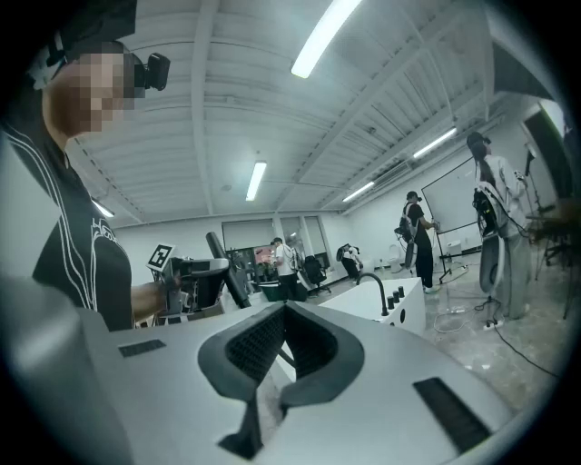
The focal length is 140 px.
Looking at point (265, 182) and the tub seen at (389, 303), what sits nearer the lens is the tub seen at (389, 303).
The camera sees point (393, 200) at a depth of 356 cm.
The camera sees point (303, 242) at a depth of 440 cm.
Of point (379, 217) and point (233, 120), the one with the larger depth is point (379, 217).
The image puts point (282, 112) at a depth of 137 cm.
